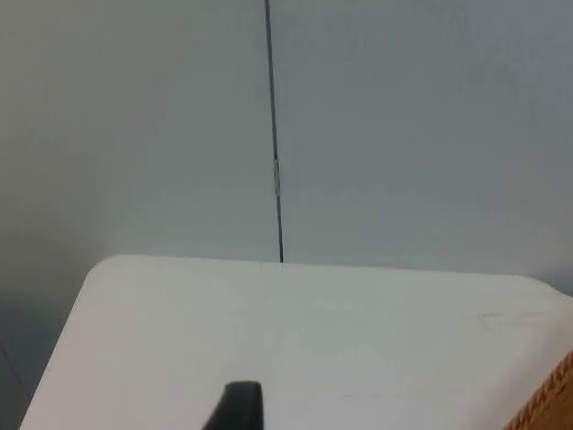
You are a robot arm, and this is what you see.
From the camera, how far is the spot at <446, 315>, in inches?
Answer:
27.8 in.
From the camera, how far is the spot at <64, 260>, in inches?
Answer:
31.5 in.
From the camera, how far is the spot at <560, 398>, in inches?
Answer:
22.0 in.
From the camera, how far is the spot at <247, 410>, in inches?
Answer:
4.1 in.
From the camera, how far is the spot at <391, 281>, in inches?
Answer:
29.4 in.
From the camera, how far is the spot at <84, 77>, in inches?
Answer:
24.7 in.
